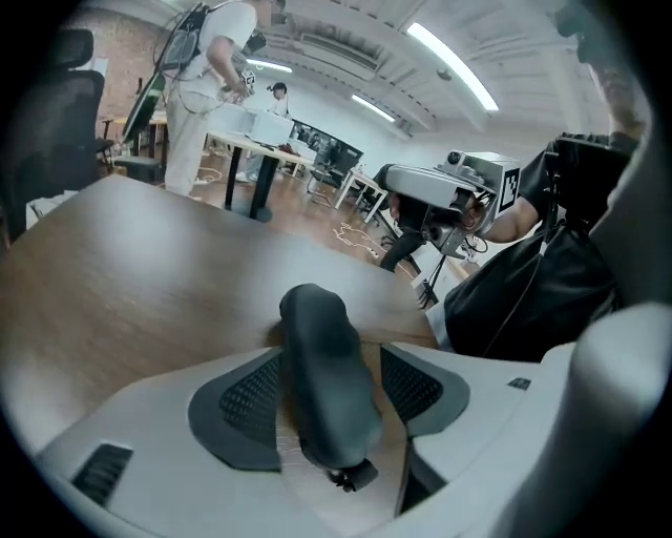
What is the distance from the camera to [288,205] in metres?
2.202

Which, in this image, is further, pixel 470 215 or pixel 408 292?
pixel 408 292

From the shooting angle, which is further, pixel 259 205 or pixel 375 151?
pixel 375 151

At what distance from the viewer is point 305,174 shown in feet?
12.340

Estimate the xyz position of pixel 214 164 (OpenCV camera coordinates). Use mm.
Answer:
(-2014, -1714, 2094)

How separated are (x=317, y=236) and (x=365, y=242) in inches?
36.07

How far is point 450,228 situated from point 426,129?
5.265 m

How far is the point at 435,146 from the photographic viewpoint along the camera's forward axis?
9.432 ft

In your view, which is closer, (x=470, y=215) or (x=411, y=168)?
(x=411, y=168)

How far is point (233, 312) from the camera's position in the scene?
0.147m

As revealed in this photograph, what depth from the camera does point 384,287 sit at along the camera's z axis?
31.5 centimetres

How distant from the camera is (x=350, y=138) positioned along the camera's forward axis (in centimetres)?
418.8

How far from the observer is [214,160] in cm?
220.5

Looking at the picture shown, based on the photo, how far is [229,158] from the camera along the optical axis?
2.523m

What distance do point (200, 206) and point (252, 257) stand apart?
0.158m

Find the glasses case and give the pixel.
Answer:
[313, 316]

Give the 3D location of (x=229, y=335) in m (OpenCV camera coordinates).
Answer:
(-0.098, 0.070, 0.129)

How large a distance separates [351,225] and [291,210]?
107.8 cm
